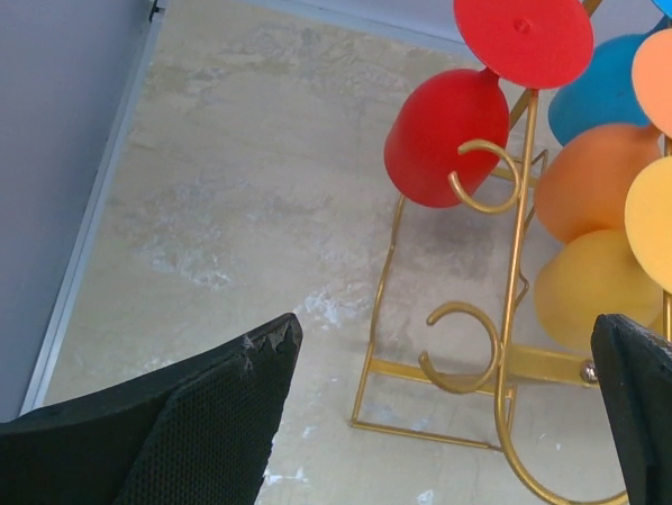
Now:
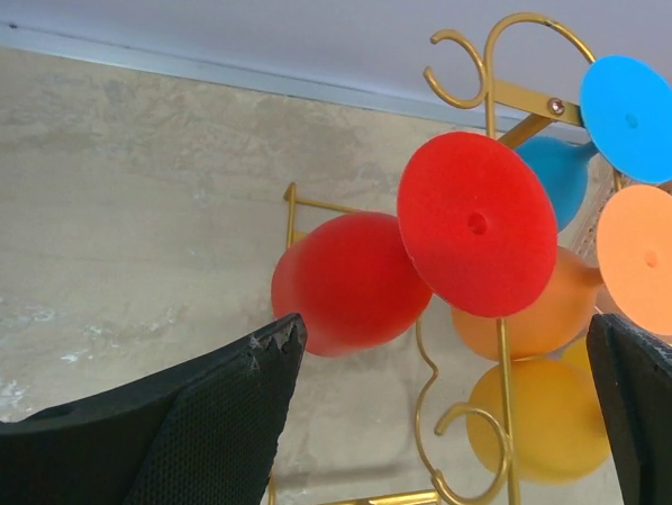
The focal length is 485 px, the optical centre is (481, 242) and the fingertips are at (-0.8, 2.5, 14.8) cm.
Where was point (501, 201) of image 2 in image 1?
[544, 12]
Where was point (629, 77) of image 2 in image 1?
out of view
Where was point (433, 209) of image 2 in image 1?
[482, 8]
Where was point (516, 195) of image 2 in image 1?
[557, 7]
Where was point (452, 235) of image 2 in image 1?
[501, 33]
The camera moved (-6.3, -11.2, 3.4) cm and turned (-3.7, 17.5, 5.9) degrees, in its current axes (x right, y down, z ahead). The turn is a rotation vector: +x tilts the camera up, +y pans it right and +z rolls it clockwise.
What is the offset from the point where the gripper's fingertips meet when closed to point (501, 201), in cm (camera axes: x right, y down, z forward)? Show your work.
Same point in image 1: (544, 12)
Lens distortion: small
With the camera's turn undone = (544, 12) rotated by (3.7, -17.5, -5.9) degrees = (367, -29)
Parallax in y = -29 - 201 = -230 px
Pixels from centre = -29 - 242 = -271 px
Depth = (focal length * move down - pixels from centre * move ahead) / parallax = (485 * (-11.2) - (-271) * 3.4) / (-230) = (-5432 - (-921.4)) / (-230) = -4510.6 / (-230) = 19.6 cm
Right of the camera = (x - centre x) * depth / focal length = (501 - 481) * 19.6 / 485 = 0.8 cm
Down from the camera = (y - centre y) * depth / focal length = (201 - 242) * 19.6 / 485 = -1.7 cm
From the fingertips = (right, down, depth) - fingertips = (0.8, -1.7, 19.6) - (-0.8, 2.5, 14.8) = (1.6, -4.2, 4.8) cm
Between the fingers? no
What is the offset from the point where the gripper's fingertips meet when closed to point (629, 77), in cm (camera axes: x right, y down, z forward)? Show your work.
Same point in image 1: out of view, so can't triangulate
Estimated depth: about 26.5 cm
Right of the camera = (x - centre x) * depth / focal length = (629 - 481) * 26.5 / 485 = 8.1 cm
Down from the camera = (y - centre y) * depth / focal length = (77 - 242) * 26.5 / 485 = -9.0 cm
From the fingertips = (right, down, depth) - fingertips = (8.1, -9.0, 26.5) - (-0.8, 2.5, 14.8) = (8.9, -11.5, 11.7) cm
Between the fingers? no
